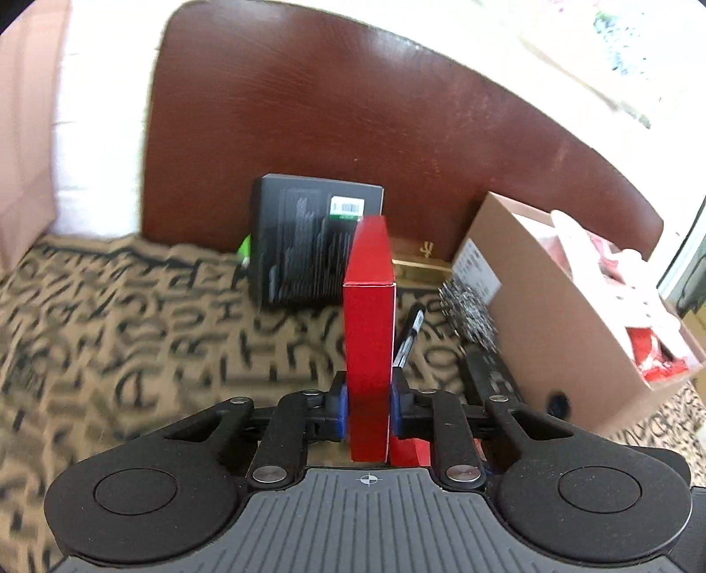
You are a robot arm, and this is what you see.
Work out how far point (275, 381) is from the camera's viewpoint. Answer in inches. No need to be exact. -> It's 8 in away.
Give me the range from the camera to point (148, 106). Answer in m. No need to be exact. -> Approximately 0.21 m.
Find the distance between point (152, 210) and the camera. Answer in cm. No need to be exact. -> Estimated at 27 cm.
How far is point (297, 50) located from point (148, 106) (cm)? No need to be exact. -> That's roughly 15 cm.
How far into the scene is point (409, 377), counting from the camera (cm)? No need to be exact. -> 25 cm, roughly.
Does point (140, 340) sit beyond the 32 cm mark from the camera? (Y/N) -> N
